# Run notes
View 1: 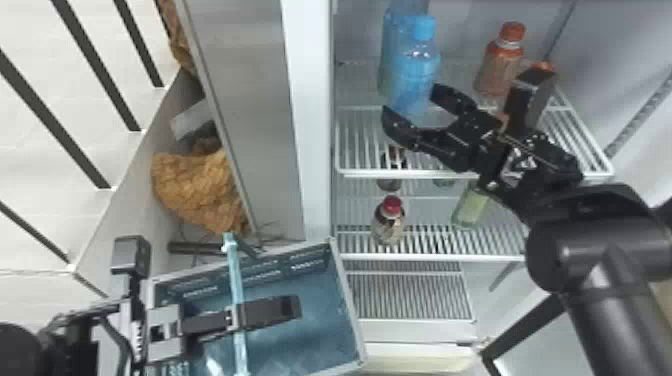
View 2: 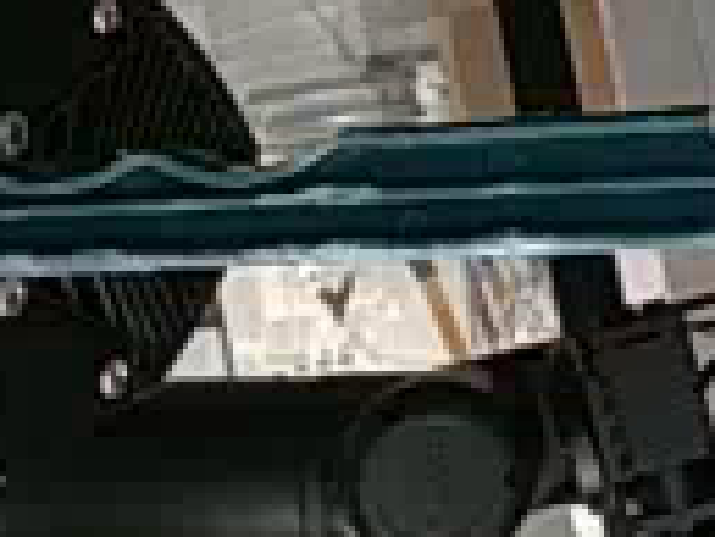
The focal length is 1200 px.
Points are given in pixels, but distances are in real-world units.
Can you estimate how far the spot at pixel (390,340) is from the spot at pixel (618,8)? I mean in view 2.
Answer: 257 mm
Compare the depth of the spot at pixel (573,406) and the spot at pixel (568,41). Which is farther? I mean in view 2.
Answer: the spot at pixel (568,41)
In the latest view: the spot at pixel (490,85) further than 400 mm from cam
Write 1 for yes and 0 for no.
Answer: 1
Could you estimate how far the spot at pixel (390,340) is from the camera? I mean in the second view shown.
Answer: 789 mm
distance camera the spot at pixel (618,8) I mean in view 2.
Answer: 731 mm
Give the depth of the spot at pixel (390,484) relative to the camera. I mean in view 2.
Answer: 471 mm
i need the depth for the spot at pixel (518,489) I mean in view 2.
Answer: 468 mm
